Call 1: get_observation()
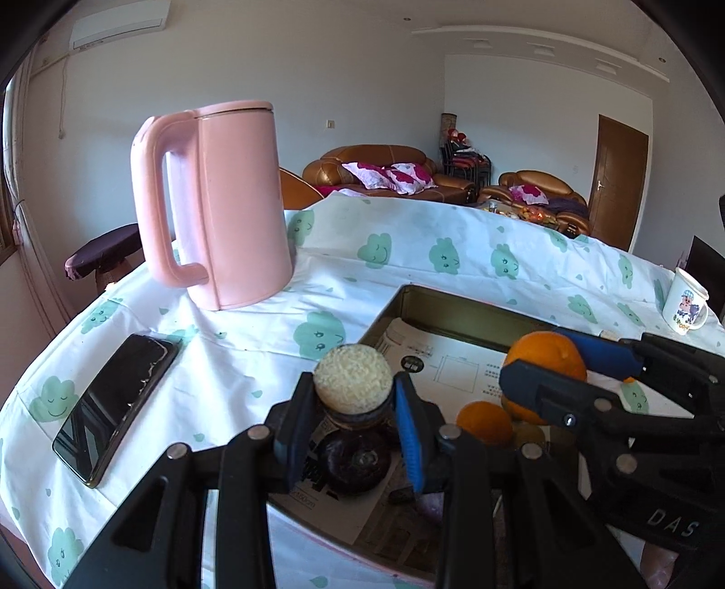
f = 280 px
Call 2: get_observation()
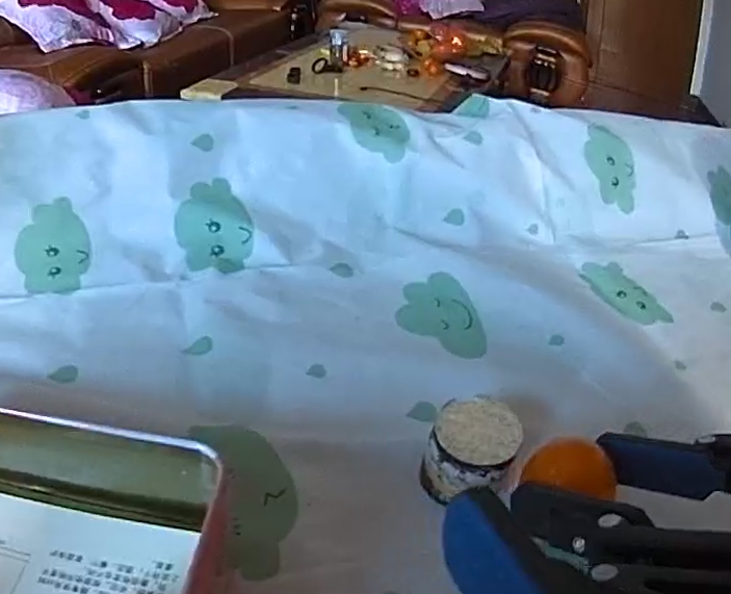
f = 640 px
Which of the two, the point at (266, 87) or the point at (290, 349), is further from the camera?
point at (266, 87)
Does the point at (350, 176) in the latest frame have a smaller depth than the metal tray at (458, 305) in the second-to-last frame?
No
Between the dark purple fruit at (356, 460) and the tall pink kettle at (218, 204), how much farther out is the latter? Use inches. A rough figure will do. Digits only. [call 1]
4
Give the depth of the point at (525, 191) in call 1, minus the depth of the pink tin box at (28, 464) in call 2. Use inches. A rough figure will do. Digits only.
103
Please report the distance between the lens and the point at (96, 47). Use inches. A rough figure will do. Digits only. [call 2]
80
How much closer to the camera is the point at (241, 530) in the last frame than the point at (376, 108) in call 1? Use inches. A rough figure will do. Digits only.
99
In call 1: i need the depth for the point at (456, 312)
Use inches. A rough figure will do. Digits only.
9
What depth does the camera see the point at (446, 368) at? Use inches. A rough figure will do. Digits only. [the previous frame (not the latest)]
8
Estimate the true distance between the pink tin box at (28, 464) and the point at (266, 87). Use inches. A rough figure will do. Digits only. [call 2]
66
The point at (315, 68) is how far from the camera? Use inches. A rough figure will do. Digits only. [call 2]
75
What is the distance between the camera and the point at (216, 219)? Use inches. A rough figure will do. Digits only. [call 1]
9
